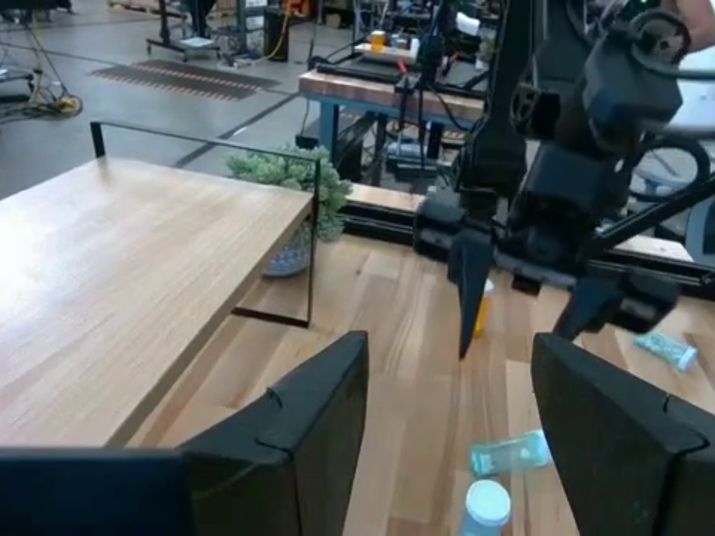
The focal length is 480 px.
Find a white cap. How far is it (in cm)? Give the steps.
Pixel: (487, 496)
Endpoints: (466, 503), (510, 503)
Size in pixels = 510 − 466 = 44 px
True size ≈ 2.6 cm
Distance from the camera = focal length × true size ÷ size in pixels = 480 × 2.6 ÷ 44 = 28.4 cm
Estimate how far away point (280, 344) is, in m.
0.469
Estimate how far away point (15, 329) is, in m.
0.235
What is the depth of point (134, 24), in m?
5.466
